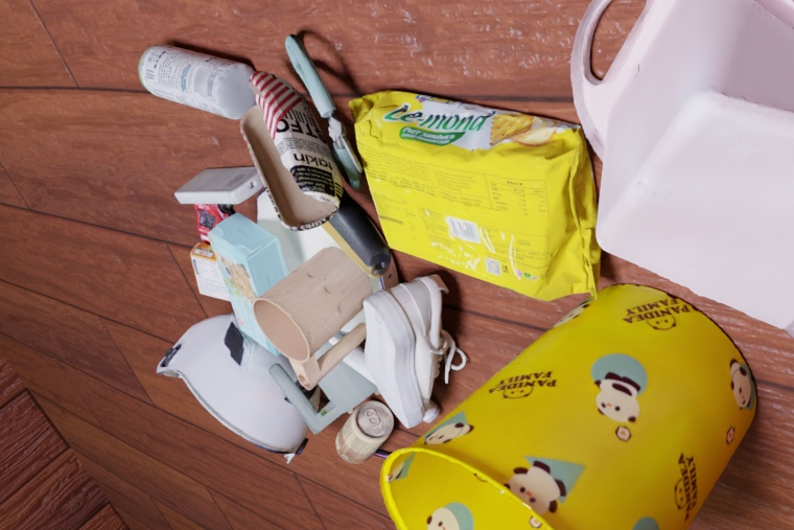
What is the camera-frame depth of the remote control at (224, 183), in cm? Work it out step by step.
Edge pixels: (175, 191), (264, 187)
True span across the view: about 10.7 cm
Span in pixels = sqrt((264 - 175)^2 + (191 - 187)^2) = 89 px
Focal length: about 960 px
Distance = focal length * true span / span in pixels = 960 * 10.7 / 89 = 115.4 cm
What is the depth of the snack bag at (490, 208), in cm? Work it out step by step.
Edge pixels: (357, 148), (595, 194)
True span across the view: about 21.2 cm
Span in pixels = sqrt((595 - 357)^2 + (194 - 148)^2) = 242 px
Distance = focal length * true span / span in pixels = 960 * 21.2 / 242 = 84.1 cm
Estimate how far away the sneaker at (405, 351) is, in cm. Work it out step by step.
Edge pixels: (404, 283), (411, 428)
True span across the view: about 16.1 cm
Span in pixels = sqrt((411 - 404)^2 + (428 - 283)^2) = 145 px
Distance = focal length * true span / span in pixels = 960 * 16.1 / 145 = 106.6 cm
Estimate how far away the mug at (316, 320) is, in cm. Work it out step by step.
Edge pixels: (275, 347), (368, 274)
True span across the view: about 12.8 cm
Span in pixels = sqrt((368 - 275)^2 + (347 - 274)^2) = 118 px
Distance = focal length * true span / span in pixels = 960 * 12.8 / 118 = 104.1 cm
